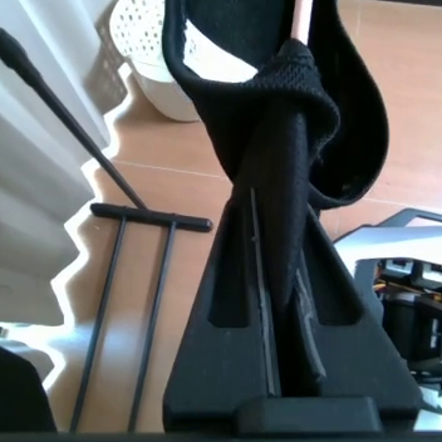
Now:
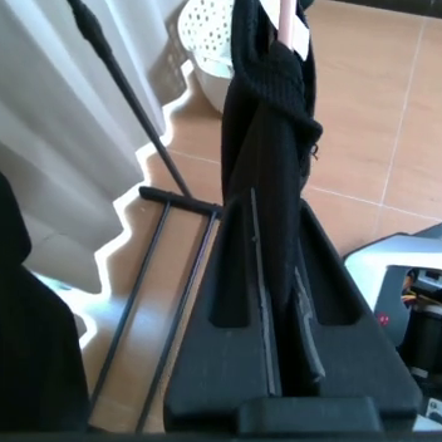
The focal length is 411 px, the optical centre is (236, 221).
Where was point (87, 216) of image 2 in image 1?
[36, 246]
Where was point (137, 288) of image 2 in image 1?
[102, 311]
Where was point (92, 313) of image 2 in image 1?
[57, 346]
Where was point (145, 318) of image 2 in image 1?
[115, 341]
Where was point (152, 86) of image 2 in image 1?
[90, 95]
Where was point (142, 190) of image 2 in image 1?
[94, 207]
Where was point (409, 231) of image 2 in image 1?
[373, 222]
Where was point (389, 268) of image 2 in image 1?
[360, 262]
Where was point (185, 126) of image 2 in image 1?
[130, 133]
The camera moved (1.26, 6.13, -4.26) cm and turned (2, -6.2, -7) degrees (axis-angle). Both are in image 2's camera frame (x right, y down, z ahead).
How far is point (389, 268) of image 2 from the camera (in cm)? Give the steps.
Match in image 1: (360, 262)
Lens distortion: small
Without the rotation = (360, 262) rotated by (-2, 6.2, 7) degrees = (404, 297)
Parallax in y = 297 - 268 = 29 px
Pixels from centre = 297 - 221 = 76 px
Depth = (focal length · move down - pixels from centre · move ahead) / parallax = (411 · 6.13 - 76 · (-4.26)) / 29 = (2519.43 - (-323.76)) / 29 = 2843.19 / 29 = 98.0 cm
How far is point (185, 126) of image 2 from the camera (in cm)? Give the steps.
Match in image 1: (130, 133)
Lens distortion: small
Without the rotation = (130, 133) rotated by (-2, 6.2, 7) degrees = (187, 140)
Parallax in y = 140 - 126 = 14 px
Pixels from centre = 140 - 221 = -81 px
Depth = (focal length · move down - pixels from centre · move ahead) / parallax = (411 · 6.13 - (-81) · (-4.26)) / 14 = (2519.43 - 345.06) / 14 = 2174.37 / 14 = 155.3 cm
